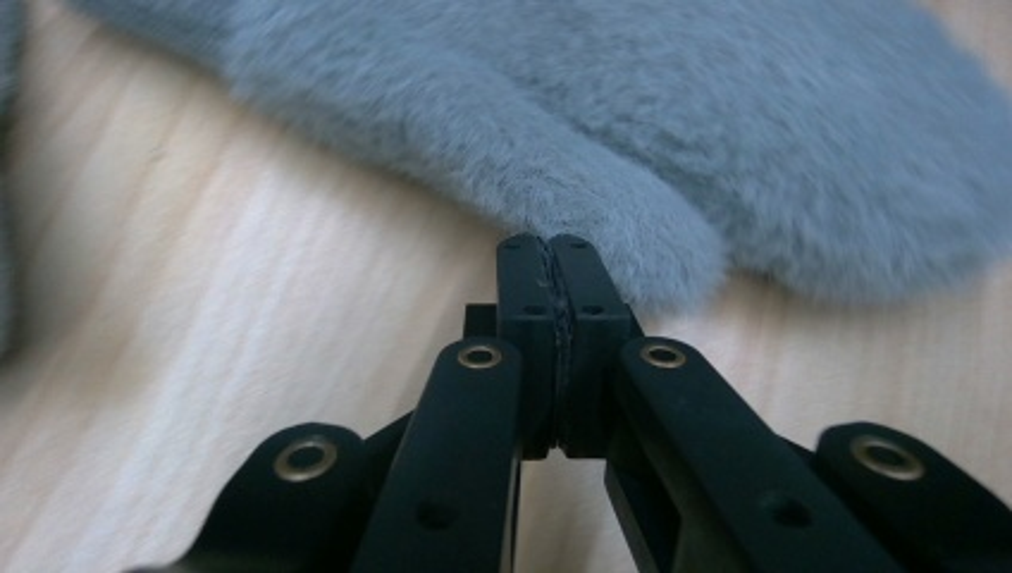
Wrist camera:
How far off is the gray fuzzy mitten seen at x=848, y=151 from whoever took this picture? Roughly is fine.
5 inches.
